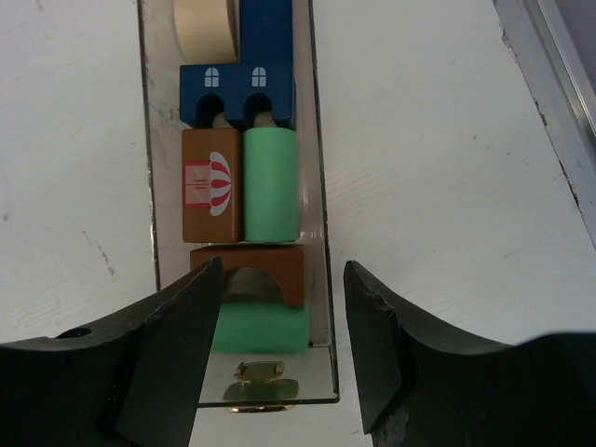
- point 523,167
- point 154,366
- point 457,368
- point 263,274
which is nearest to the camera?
point 457,368

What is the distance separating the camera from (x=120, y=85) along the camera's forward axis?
221 mm

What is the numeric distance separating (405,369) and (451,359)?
21 millimetres

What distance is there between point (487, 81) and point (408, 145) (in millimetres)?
61

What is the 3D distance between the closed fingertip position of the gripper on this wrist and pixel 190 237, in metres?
0.064

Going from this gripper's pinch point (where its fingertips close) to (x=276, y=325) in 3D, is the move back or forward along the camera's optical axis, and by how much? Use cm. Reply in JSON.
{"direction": "forward", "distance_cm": 4.0}

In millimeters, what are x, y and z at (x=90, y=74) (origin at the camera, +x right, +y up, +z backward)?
(-127, 95, -221)

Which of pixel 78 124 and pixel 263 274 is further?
pixel 78 124

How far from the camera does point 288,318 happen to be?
190mm

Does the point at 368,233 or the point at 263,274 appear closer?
the point at 263,274

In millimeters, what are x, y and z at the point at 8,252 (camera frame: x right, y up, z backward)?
(-179, -15, -223)

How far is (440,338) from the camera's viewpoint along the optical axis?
73 millimetres

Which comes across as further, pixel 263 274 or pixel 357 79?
pixel 357 79

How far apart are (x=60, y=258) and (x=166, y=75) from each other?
130mm

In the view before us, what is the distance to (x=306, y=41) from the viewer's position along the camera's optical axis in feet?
0.711

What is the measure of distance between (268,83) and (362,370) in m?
0.144

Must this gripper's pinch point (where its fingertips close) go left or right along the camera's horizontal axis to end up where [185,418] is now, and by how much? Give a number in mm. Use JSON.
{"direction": "left", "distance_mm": 26}

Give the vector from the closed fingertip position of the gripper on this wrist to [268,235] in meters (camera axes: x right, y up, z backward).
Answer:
(-0.009, 0.013, -0.037)

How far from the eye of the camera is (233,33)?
0.677ft

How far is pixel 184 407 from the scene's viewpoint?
103 mm

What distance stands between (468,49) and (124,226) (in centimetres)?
23.4

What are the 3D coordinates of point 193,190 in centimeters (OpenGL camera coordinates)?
(-5.4, 2.0, -18.8)

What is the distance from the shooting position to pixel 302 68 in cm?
21.7

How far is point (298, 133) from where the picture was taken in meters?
0.218

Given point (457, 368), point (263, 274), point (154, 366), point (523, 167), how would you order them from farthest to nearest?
point (523, 167), point (263, 274), point (154, 366), point (457, 368)

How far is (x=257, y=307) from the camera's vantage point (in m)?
0.193

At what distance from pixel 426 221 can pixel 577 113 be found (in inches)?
4.73
